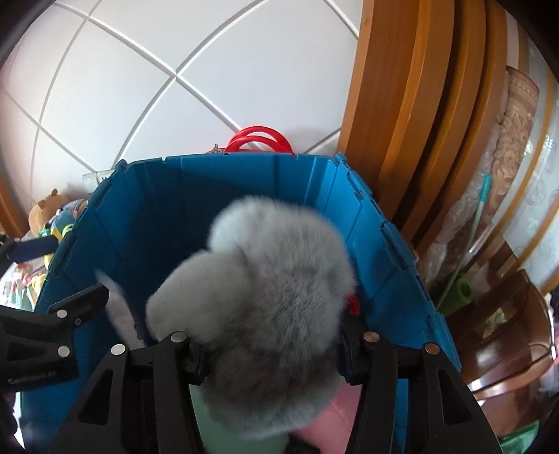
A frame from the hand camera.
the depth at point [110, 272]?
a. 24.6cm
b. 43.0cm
a.
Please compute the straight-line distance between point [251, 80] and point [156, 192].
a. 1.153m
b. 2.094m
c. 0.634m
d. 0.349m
d.
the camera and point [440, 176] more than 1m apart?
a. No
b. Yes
a.
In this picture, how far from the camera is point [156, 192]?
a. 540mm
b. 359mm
b.
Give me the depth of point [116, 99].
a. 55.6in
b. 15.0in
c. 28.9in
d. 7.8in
b.
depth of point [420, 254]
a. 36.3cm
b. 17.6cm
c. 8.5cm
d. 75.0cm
d.
